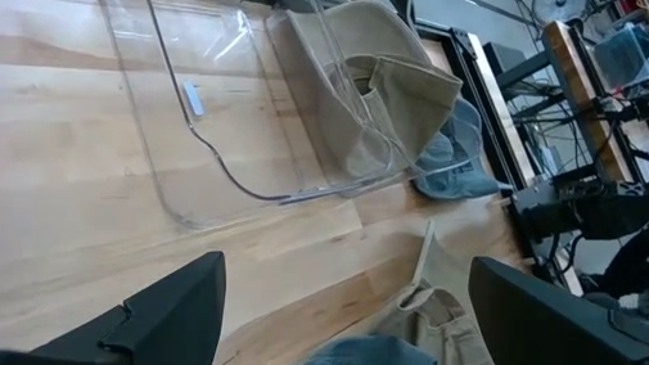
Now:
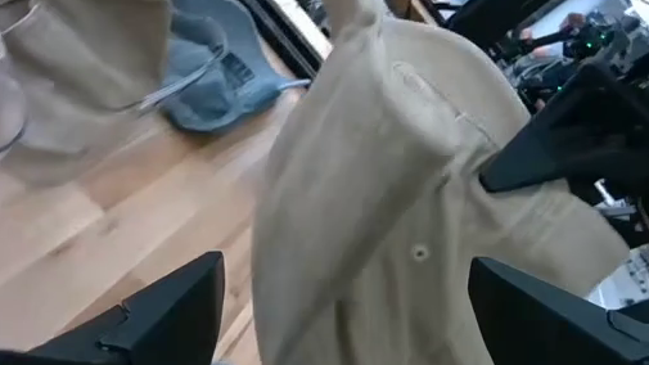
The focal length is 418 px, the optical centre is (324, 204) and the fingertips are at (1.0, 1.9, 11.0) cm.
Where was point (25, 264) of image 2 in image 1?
[321, 239]
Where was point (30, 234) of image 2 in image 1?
[328, 222]
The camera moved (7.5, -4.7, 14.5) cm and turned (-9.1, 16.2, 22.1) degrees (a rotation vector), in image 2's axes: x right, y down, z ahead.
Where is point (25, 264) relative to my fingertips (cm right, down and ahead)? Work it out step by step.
In image 1: (321, 239)
Lens distortion: small
Corrected for the turn = (321, 239) rotated by (9.1, -16.2, -22.1) degrees = (203, 196)
Shift in x = 203 - 25 = 178 px
Pixels from centre = 203 - 324 = -121 px
Depth = (focal length * move right - pixels from centre * move ahead) / shift = (418 * 7.5 - (-121) * 14.5) / 178 = (3135 - (-1754.5)) / 178 = 4889.5 / 178 = 27.5 cm
Right of the camera: about -20.0 cm
Down from the camera: about 4.0 cm
Offset = (right, down, depth) - fingertips = (-20.0, 4.0, 27.5) - (1.0, 1.9, 11.0) = (-21.0, 2.1, 16.5) cm
If I closed now, would that point be between the fingertips? no
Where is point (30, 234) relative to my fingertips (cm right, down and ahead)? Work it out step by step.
In image 1: (328, 222)
Lens distortion: small
Corrected for the turn = (328, 222) rotated by (9.1, -16.2, -22.1) degrees = (203, 176)
Shift in x = 203 - 30 = 173 px
Pixels from centre = 203 - 324 = -121 px
Depth = (focal length * move right - pixels from centre * move ahead) / shift = (418 * 7.5 - (-121) * 14.5) / 173 = (3135 - (-1754.5)) / 173 = 4889.5 / 173 = 28.3 cm
Right of the camera: about -20.2 cm
Down from the camera: about 2.0 cm
Offset = (right, down, depth) - fingertips = (-20.2, 2.0, 28.3) - (1.0, 1.9, 11.0) = (-21.2, 0.1, 17.3) cm
If I closed now, would that point be between the fingertips? no
